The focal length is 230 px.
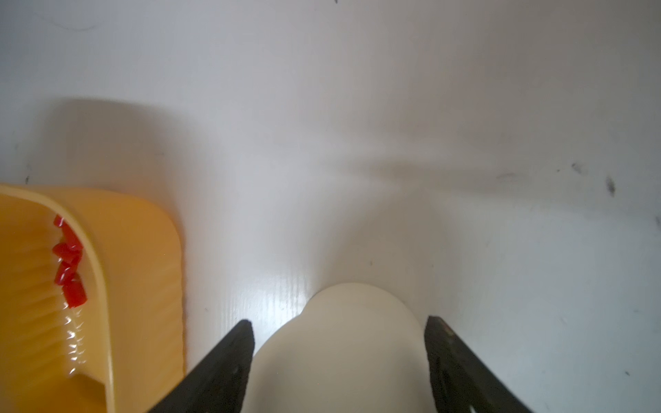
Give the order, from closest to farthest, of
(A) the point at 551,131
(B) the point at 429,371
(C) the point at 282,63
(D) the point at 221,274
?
(B) the point at 429,371 → (A) the point at 551,131 → (C) the point at 282,63 → (D) the point at 221,274

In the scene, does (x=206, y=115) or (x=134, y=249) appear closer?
(x=134, y=249)

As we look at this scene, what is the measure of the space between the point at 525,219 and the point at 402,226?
73 millimetres

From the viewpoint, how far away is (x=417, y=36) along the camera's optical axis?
0.142 m

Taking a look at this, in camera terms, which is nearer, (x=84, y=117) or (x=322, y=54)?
(x=322, y=54)

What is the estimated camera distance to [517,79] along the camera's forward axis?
13.4 cm

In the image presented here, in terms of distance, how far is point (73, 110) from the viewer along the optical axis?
201 millimetres

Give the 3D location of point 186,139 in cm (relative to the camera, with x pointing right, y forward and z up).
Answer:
(-11.8, 18.2, 4.6)

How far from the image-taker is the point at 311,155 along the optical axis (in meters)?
0.164

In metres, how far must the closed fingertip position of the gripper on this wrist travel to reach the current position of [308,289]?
0.086

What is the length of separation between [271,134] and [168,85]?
9.3 cm

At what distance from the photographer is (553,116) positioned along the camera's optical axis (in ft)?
0.436

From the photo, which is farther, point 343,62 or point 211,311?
point 211,311

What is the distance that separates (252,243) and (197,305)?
81 mm

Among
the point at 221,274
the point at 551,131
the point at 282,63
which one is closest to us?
the point at 551,131

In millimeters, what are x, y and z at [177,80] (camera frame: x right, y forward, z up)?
(-122, 178, 87)

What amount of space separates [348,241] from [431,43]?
0.129 metres

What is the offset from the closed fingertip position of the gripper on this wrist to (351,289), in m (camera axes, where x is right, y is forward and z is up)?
(0.011, 0.073, -0.009)

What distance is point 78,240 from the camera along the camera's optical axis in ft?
0.710

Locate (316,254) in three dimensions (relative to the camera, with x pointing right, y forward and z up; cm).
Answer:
(-1.5, 17.3, -3.6)

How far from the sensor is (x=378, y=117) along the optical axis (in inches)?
5.99

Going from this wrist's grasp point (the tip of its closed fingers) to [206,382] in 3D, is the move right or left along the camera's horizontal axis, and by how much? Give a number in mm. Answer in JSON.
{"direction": "left", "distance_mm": 37}

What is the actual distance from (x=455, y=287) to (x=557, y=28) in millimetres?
152

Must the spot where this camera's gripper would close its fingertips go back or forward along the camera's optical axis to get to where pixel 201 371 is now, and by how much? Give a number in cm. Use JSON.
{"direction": "back", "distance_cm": 2.7}

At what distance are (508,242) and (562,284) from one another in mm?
39

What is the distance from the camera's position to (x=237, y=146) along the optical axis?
0.175 m

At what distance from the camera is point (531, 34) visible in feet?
0.428
